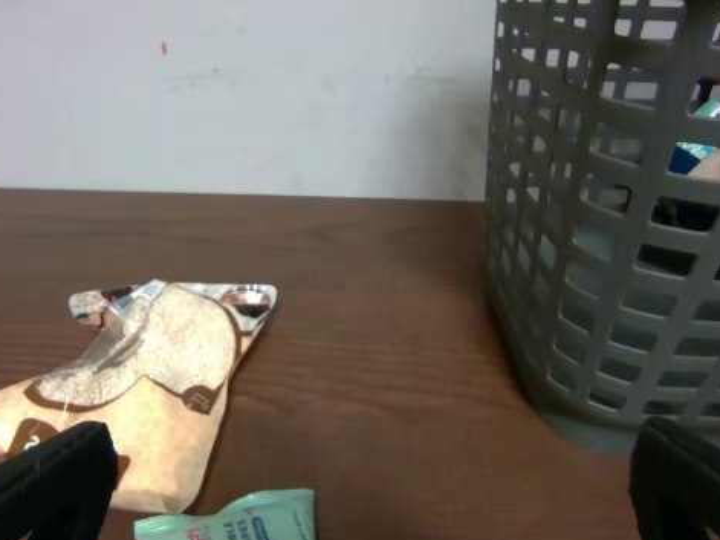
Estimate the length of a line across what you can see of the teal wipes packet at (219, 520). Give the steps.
True size ≈ 8.2 cm
Edges: (138, 520), (312, 520)
Size in pixels = 312 - 138 = 174 px
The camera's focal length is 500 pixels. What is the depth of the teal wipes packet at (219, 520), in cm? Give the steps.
Distance = focal length * true size / size in pixels = 500 * 8.2 / 174 = 23.6 cm
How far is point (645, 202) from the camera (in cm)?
20.0
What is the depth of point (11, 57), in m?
0.54
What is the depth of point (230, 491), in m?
0.27
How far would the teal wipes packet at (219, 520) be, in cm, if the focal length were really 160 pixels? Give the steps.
Distance = focal length * true size / size in pixels = 160 * 8.2 / 174 = 7.5 cm
